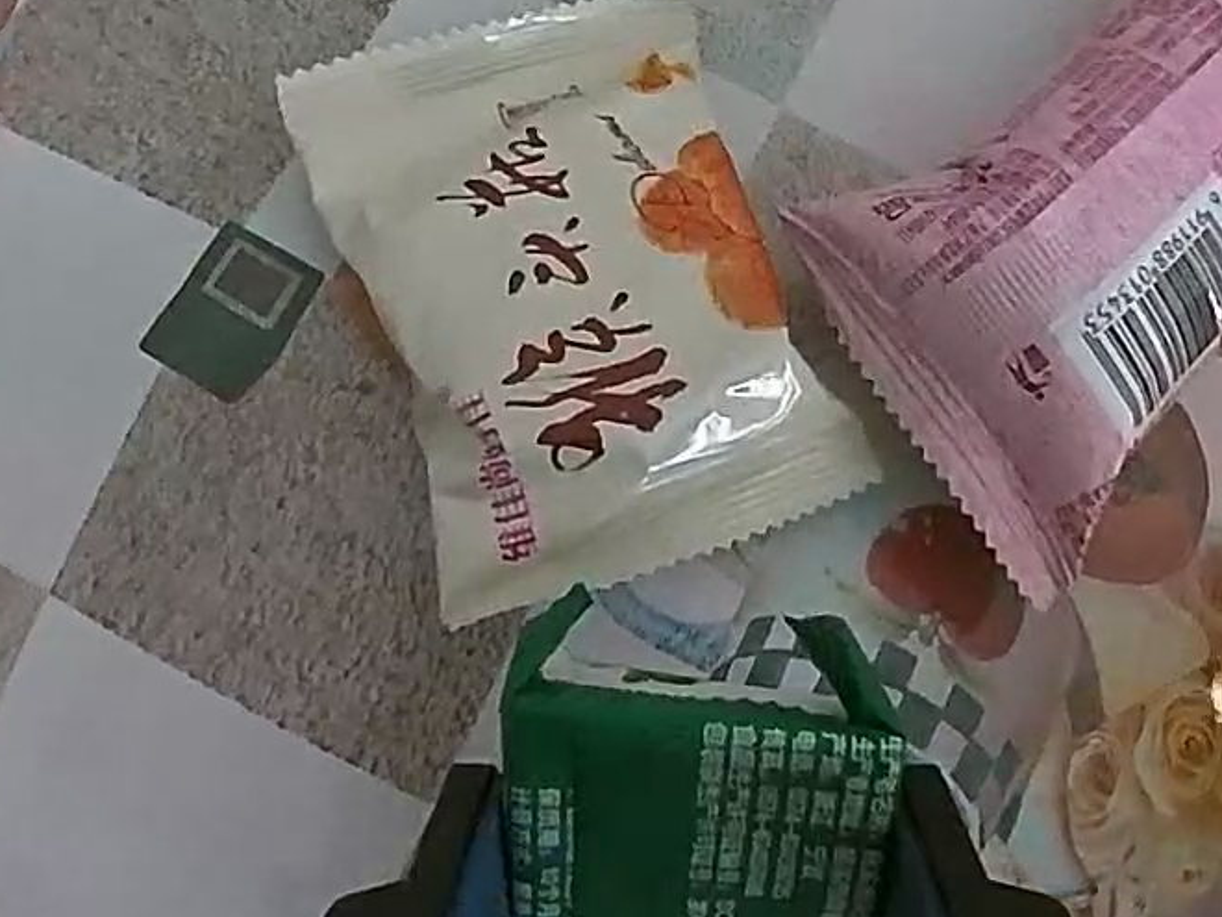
What's the white packet at column 528, row 189's width?
[A] 3.4 inches
[B] 2.0 inches
Answer:
[B] 2.0 inches
